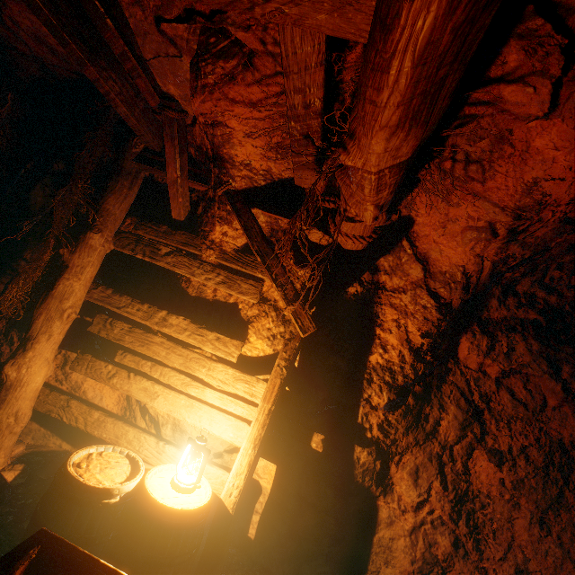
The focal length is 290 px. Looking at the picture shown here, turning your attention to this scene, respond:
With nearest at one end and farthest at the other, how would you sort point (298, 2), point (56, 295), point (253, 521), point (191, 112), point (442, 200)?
point (298, 2)
point (442, 200)
point (191, 112)
point (56, 295)
point (253, 521)

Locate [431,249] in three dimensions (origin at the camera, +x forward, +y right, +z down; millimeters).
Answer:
(2934, 1471, -390)

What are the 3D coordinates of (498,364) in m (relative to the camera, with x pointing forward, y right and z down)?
(3.25, 2.38, 0.87)

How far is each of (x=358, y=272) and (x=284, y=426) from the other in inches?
72.2

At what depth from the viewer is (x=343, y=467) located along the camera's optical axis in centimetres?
327

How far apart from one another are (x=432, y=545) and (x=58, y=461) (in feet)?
14.5

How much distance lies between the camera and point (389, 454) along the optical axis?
3254mm

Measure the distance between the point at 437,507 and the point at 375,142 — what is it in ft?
12.7

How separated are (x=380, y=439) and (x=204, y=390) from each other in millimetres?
2046

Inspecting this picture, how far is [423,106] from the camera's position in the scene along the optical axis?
1.16 m

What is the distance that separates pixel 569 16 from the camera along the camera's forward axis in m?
1.36

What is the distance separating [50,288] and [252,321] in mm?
2229

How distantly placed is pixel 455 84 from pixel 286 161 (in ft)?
6.31

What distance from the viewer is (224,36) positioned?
6.63 feet

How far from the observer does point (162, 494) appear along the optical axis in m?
2.36

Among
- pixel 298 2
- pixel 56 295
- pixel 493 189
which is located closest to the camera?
pixel 298 2

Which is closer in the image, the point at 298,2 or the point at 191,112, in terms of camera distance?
the point at 298,2

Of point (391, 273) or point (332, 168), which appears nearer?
point (332, 168)

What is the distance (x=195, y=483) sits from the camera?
252cm

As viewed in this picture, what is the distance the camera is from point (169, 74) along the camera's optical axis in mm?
2504

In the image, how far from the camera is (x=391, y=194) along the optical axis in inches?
72.1

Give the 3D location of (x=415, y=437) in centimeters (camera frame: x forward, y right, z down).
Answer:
(328, 146, 170)

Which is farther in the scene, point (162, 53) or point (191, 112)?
point (191, 112)
